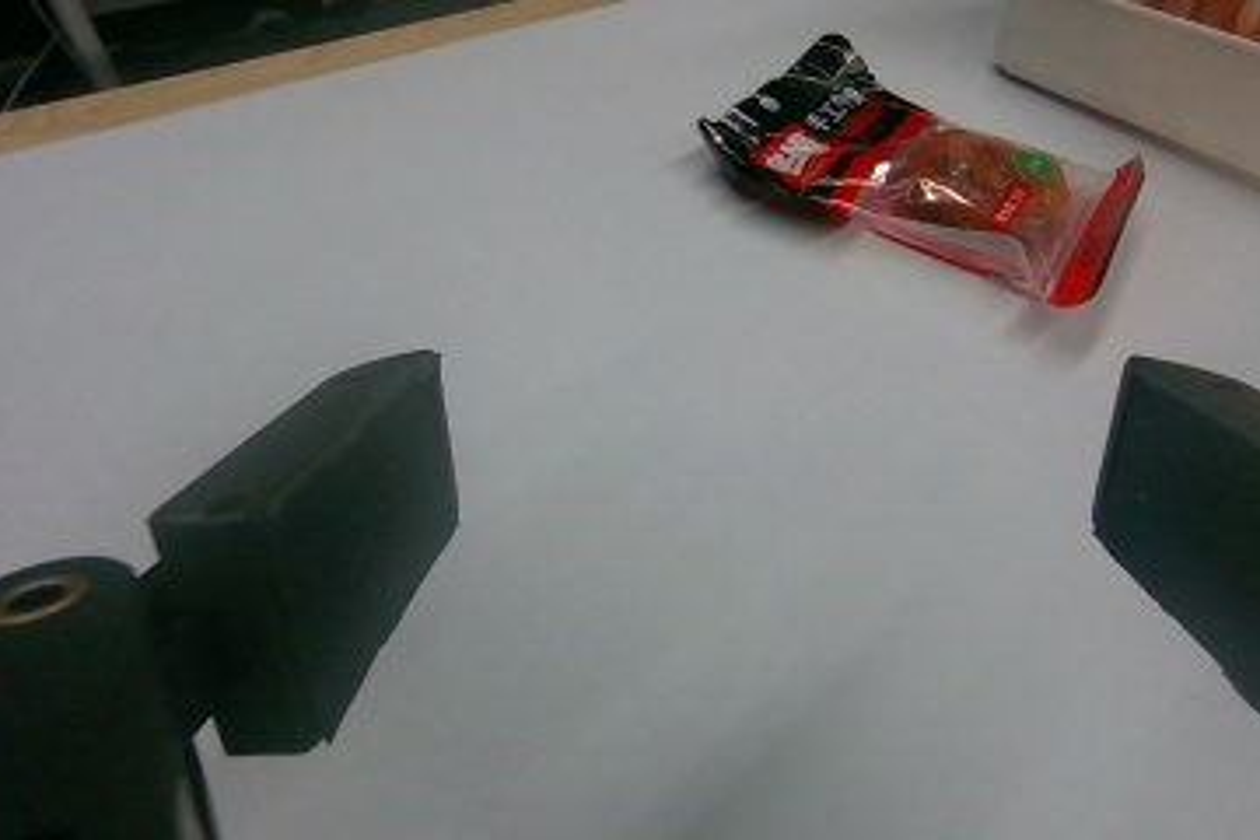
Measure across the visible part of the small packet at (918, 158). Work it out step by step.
True size ≈ 15.1 cm
Opposite edges: (756, 92), (1115, 240)
Size in pixels = √((1115 − 756)² + (240 − 92)²) = 388 px
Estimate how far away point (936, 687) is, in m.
0.17
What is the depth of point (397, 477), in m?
0.08
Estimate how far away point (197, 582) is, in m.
0.06
